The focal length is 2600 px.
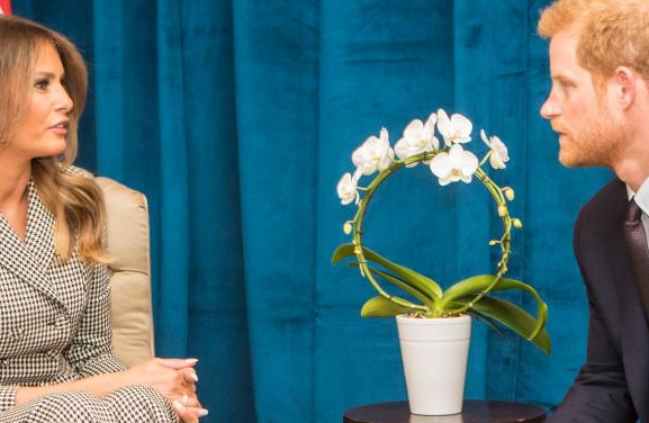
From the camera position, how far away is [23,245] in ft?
15.1

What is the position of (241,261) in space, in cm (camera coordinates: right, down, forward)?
(-21, 12, 646)

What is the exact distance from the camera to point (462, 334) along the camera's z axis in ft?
15.6

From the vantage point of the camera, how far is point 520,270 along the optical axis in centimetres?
579

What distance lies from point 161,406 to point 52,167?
836 millimetres

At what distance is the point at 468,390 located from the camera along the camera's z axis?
19.0 feet

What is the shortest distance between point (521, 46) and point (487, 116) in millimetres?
171

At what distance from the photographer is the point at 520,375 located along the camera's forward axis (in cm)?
587

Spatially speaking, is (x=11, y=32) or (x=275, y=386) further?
(x=275, y=386)

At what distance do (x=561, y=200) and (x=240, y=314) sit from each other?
1088mm

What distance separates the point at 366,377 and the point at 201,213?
0.64 metres

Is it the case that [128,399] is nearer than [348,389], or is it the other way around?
[128,399]

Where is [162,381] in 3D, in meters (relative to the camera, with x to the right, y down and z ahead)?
(-0.28, 0.29, 4.43)

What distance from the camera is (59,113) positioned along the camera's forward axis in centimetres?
471

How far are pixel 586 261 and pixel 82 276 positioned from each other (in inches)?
38.4

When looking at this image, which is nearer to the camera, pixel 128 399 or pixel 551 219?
pixel 128 399

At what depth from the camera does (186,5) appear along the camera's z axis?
637cm

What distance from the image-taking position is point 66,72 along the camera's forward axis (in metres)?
4.93

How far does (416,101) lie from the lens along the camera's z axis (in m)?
6.04

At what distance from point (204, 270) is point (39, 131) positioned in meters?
1.83

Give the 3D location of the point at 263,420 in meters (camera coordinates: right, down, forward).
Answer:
(-0.15, 0.50, 6.26)
